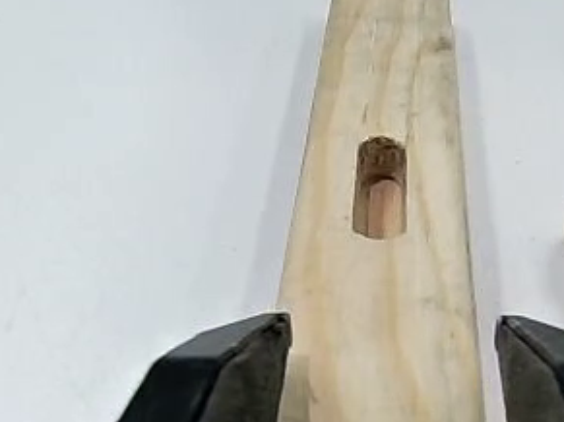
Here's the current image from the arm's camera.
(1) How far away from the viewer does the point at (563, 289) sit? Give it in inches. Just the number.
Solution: 5.0
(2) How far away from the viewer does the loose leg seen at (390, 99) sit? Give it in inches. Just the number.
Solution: 5.9
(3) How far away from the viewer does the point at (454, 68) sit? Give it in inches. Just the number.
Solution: 6.1
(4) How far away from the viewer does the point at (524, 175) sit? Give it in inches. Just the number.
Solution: 6.2
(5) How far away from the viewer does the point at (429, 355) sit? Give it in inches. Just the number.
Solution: 3.9
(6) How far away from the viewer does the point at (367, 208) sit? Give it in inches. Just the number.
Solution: 5.3
